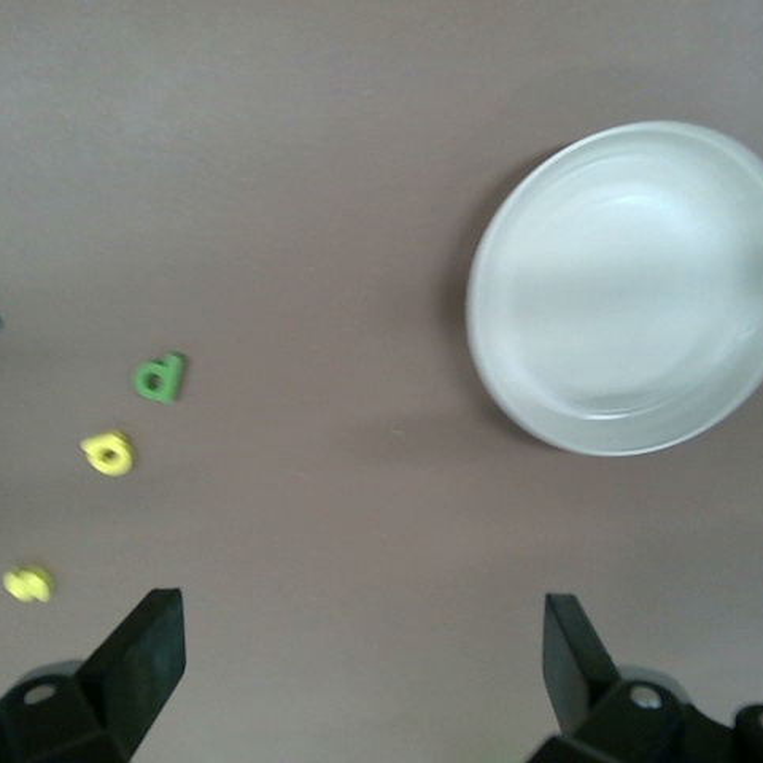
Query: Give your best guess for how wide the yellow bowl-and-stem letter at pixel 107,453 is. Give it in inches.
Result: 1.2 inches or so.
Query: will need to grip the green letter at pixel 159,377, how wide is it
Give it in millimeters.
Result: Approximately 28 millimeters.
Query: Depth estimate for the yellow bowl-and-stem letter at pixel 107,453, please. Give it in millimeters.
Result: Approximately 396 millimeters.
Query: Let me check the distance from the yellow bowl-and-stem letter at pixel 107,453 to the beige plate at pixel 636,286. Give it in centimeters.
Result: Roughly 35.2 centimeters.
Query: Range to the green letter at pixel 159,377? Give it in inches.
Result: Around 15.1 inches.
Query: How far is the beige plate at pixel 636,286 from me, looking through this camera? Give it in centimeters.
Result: The depth is 37.8 centimeters.
